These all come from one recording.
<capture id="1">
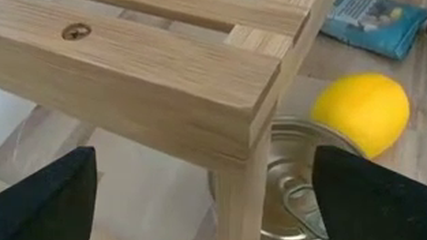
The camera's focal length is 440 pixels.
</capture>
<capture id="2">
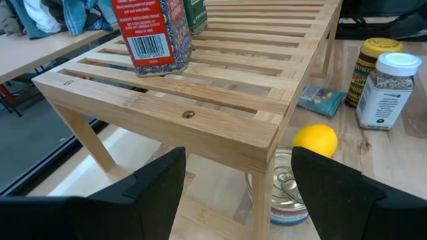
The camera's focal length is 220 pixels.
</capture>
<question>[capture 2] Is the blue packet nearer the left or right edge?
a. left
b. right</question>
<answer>b</answer>
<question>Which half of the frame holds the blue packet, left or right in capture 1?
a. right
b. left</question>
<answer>a</answer>
